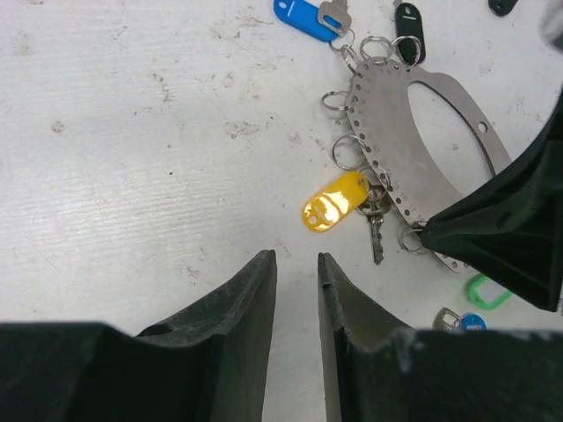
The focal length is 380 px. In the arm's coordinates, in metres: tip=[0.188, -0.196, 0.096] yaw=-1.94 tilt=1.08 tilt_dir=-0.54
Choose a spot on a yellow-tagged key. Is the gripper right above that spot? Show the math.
Yellow-tagged key: at (343, 195)
Going straight down, the gripper lands at: (257, 266)
Error right in the picture: about 0.054 m
Error up in the picture: about 0.047 m
Picture right, in the arm's axes = (cos(yaw), sin(yaw)) = (cos(-1.94), sin(-1.94)) = (-0.361, -0.933)
Picture up, in the arm's axes = (-sin(yaw), cos(yaw)) = (0.933, -0.361)
Move = error right * picture right + error up * picture up = 0.054 * (-0.361, -0.933) + 0.047 * (0.933, -0.361) = (0.024, -0.067) m
New position = tip + move = (0.188, -0.196) + (0.024, -0.067) = (0.212, -0.263) m
Length of the move = sqrt(0.024^2 + (-0.067)^2) = 0.071 m
Lined up (within 0.02 m)? 0.071 >= 0.02, so no
